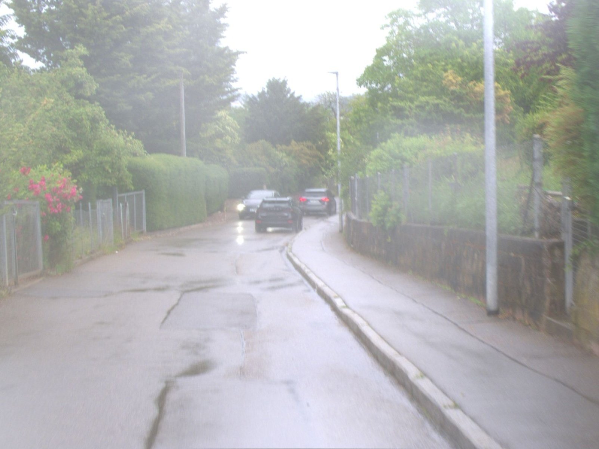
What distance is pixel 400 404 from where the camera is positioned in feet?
31.3

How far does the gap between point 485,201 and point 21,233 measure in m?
7.68

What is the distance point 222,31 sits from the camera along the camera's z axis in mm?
67796

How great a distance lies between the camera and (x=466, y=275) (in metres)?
17.9

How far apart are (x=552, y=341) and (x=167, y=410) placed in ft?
13.5

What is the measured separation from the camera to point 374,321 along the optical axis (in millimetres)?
14550

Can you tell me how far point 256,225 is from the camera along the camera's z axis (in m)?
52.5

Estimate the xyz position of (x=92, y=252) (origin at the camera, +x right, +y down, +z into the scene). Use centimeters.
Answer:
(-469, 63, 2903)

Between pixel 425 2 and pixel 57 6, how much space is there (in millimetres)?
19200

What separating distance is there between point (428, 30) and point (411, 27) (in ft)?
7.65

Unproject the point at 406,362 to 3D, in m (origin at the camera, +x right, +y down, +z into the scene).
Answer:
(0.92, 1.17, 10.96)

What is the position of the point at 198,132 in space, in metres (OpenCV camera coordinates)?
(-5.23, -4.76, 66.39)

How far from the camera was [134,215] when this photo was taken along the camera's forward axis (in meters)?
39.0

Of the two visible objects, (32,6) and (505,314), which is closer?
(505,314)

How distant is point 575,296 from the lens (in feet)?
41.6

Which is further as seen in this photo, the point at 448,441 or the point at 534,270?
the point at 534,270

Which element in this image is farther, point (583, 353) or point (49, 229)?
point (49, 229)

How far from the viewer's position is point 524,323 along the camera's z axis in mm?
13678

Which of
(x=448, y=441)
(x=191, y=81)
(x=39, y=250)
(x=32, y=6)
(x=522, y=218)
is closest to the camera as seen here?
(x=448, y=441)

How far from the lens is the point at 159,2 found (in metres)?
57.8

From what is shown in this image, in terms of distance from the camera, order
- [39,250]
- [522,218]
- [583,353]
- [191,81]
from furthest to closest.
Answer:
1. [191,81]
2. [39,250]
3. [522,218]
4. [583,353]

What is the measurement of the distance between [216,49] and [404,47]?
9.92 metres

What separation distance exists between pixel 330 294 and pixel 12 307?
4.67m
